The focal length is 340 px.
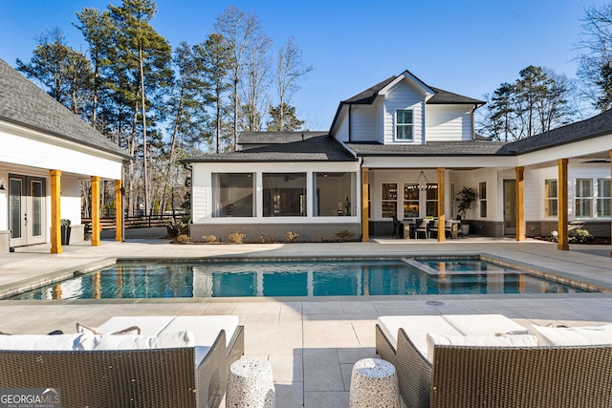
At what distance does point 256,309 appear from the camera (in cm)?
503

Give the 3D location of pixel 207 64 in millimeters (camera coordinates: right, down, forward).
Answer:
(-7577, -10793, 26578)

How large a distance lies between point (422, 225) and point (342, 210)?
339 centimetres

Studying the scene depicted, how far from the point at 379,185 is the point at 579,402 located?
13978mm

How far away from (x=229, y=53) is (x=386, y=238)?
17726mm

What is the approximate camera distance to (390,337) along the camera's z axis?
2957 mm

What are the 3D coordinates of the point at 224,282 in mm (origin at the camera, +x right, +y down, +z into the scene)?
(-1852, 1776, 7789)

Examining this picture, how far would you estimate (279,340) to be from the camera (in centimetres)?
383

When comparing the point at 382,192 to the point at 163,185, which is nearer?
the point at 382,192

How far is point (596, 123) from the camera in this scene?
999 centimetres

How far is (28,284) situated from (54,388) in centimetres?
628

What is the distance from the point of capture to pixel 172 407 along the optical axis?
189cm

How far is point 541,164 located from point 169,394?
14.0m

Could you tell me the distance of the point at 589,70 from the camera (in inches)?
855

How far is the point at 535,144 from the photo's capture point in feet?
39.6

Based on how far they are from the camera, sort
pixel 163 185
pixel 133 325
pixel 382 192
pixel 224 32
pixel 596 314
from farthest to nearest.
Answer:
1. pixel 163 185
2. pixel 224 32
3. pixel 382 192
4. pixel 596 314
5. pixel 133 325

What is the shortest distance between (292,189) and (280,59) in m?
15.7

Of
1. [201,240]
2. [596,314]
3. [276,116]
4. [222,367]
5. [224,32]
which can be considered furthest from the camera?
[276,116]

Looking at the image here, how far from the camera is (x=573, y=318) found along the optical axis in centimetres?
444

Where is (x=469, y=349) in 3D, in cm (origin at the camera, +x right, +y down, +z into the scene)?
(87, 78, 184)

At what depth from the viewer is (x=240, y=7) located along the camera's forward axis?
900 inches

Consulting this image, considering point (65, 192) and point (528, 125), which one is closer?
point (65, 192)
